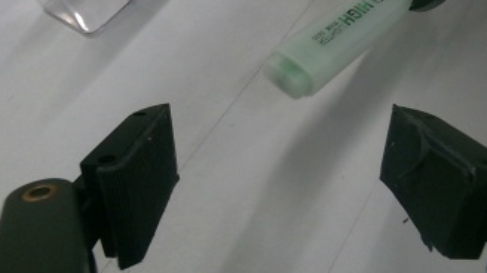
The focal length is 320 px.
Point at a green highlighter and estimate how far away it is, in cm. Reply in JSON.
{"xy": [309, 58], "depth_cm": 12.9}
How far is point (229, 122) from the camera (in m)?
0.187
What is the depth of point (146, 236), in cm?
8.7
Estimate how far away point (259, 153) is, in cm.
17.8
